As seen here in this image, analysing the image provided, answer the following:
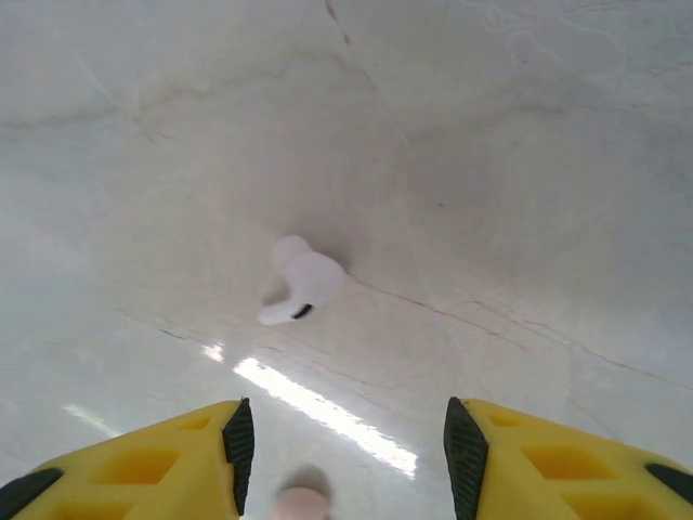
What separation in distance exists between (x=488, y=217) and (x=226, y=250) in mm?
81

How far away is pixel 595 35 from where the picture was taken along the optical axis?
10.4 centimetres

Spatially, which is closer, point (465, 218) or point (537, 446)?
point (537, 446)

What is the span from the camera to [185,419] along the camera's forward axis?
0.262 ft

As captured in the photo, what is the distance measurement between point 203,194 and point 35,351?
97 millimetres

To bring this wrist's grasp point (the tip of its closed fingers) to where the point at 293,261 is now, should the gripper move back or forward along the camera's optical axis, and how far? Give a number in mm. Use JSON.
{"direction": "forward", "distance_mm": 36}

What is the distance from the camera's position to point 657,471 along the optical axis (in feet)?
0.20

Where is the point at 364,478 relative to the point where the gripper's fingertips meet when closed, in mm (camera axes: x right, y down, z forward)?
(6, 39, 51)

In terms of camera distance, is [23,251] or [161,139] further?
[23,251]

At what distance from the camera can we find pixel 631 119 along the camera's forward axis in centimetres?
10.7

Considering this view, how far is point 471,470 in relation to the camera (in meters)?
0.08

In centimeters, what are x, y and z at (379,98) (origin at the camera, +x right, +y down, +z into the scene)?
(1.1, -4.5, 11.8)

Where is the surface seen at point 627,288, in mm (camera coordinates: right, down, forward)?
(78, 7, 115)

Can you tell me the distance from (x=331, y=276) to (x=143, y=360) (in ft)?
0.26

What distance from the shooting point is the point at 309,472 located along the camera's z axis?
148mm

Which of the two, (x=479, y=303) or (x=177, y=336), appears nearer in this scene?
(x=479, y=303)

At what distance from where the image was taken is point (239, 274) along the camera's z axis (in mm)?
138

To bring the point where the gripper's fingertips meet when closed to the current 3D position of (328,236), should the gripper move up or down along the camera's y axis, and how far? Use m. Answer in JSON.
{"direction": "up", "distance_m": 0.043}

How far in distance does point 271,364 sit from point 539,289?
0.285 ft

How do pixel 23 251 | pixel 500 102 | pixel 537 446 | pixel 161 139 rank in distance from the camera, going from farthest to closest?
pixel 23 251 → pixel 161 139 → pixel 500 102 → pixel 537 446

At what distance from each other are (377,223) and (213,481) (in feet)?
0.26

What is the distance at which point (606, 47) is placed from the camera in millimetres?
104

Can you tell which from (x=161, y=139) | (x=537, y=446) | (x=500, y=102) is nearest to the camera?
(x=537, y=446)

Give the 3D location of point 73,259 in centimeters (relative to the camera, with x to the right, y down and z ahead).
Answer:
(-9.5, -0.1, 15.0)

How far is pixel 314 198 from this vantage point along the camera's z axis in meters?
0.13

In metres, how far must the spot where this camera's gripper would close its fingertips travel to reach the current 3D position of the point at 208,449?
0.03

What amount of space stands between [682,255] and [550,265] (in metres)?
0.03
